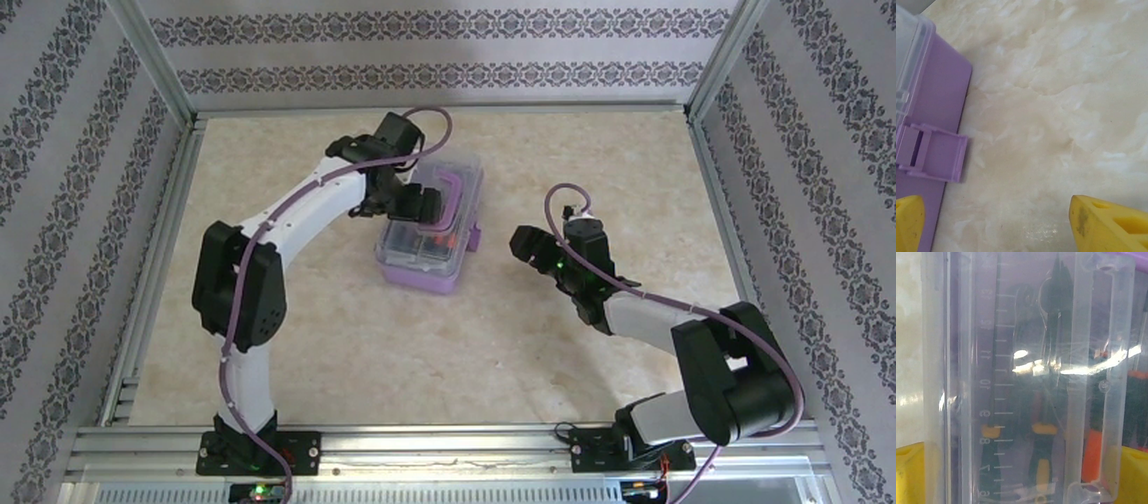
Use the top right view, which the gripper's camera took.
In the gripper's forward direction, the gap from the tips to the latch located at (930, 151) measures 0.089 metres.
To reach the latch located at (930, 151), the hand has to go left.
